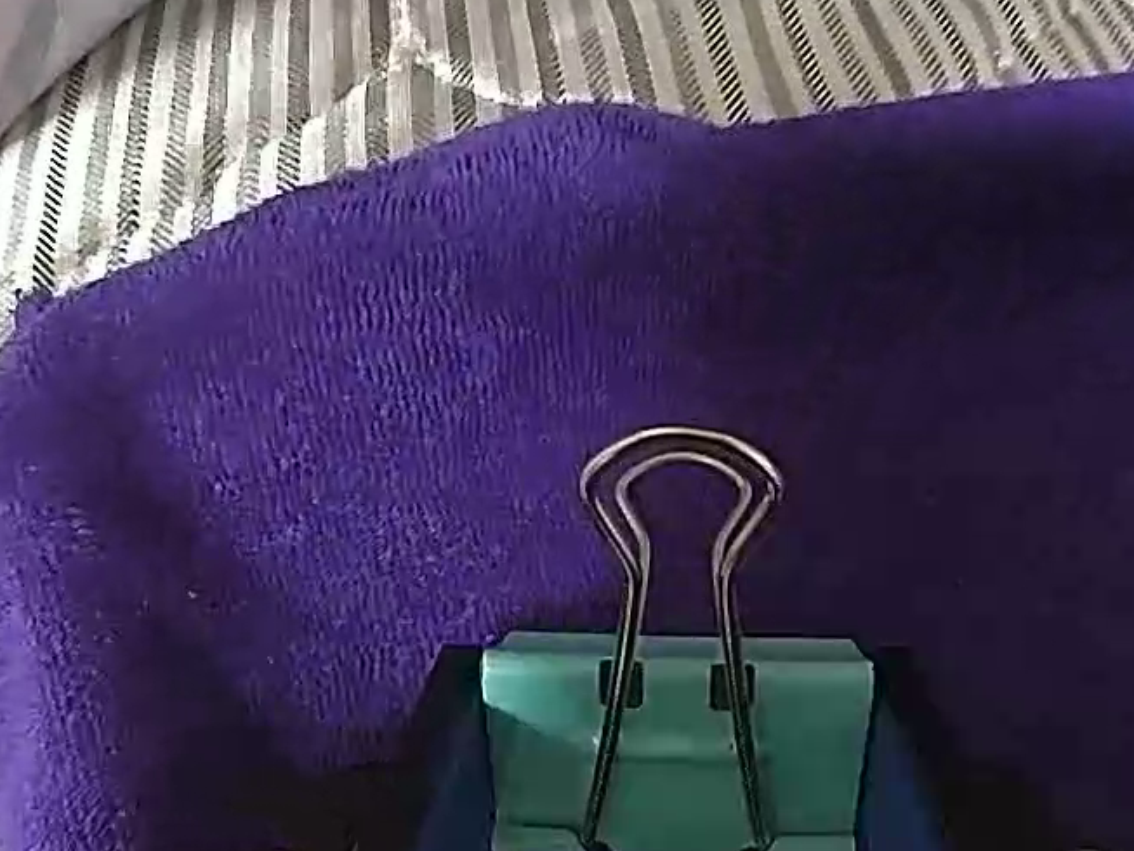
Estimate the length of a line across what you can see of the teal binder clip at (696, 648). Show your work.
Real size ≈ 3.8 cm
Endpoints: (490, 648), (857, 648)
Apparent size = 857 - 490 = 367 px
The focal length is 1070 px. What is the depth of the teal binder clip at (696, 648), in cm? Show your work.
Distance from the camera = focal length * real size / apparent size = 1070 * 3.8 / 367 = 11.1 cm
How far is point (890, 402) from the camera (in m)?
0.149
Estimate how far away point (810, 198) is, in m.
0.136
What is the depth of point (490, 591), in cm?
13.2
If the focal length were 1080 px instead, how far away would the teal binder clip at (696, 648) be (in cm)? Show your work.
Distance from the camera = focal length * real size / apparent size = 1080 * 3.8 / 367 = 11.2 cm
